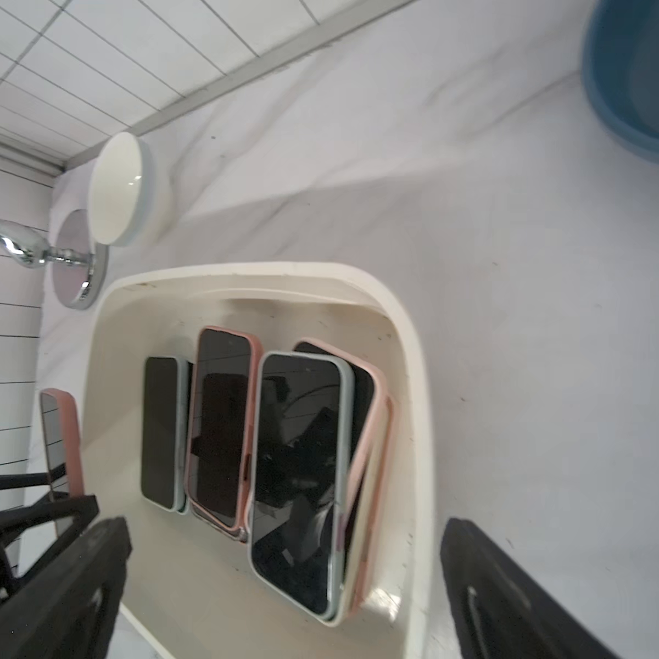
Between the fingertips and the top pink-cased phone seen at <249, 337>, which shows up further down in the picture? The fingertips
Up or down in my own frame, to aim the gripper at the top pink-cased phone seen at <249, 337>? down
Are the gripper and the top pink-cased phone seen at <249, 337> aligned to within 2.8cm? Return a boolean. False
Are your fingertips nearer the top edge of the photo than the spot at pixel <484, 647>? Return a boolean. True
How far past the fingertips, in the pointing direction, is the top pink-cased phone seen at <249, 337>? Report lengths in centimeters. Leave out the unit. 19.7
